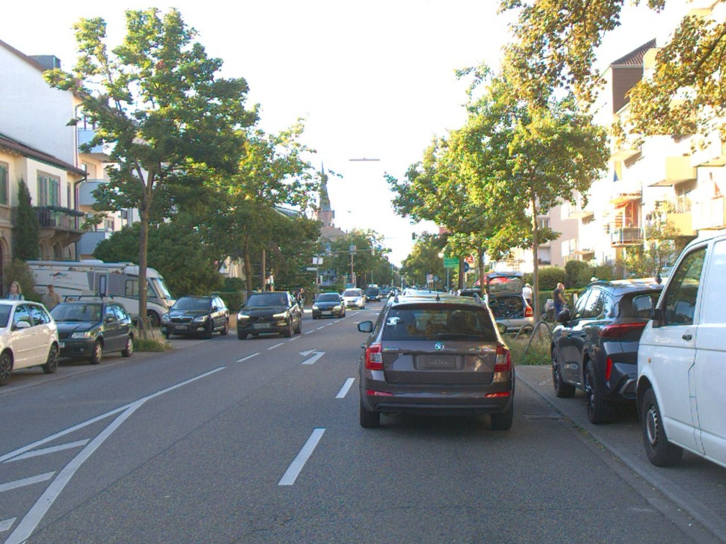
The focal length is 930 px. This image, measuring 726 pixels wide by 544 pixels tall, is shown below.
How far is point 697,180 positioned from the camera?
45.0 meters

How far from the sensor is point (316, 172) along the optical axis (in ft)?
141

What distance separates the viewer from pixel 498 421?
1009cm

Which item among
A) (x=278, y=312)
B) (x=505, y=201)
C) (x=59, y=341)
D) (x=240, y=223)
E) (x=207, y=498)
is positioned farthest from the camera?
(x=240, y=223)

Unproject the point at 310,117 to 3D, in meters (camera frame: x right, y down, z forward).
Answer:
(-2.40, -6.80, 43.05)

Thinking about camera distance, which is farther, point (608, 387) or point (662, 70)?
point (662, 70)

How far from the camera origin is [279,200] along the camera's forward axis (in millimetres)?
47133

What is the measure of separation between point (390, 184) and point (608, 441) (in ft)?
145

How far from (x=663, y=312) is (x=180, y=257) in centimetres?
4241

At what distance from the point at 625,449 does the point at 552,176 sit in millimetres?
12206

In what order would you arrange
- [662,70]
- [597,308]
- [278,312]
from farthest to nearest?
[278,312]
[662,70]
[597,308]

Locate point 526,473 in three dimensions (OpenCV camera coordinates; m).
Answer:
(1.39, 1.63, 7.75)

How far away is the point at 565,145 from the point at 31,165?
107 ft

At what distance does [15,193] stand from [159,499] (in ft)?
135

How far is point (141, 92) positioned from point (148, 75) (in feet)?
4.64

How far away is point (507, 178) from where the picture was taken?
21183mm

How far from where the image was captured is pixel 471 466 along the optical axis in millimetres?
8367

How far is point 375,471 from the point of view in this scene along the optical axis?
7.89m

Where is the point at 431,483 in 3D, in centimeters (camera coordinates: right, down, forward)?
(56, 164, 748)

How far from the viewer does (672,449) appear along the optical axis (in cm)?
768

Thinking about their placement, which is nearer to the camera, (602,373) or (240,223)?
(602,373)

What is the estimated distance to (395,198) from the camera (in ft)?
180

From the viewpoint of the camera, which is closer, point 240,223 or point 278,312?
point 278,312
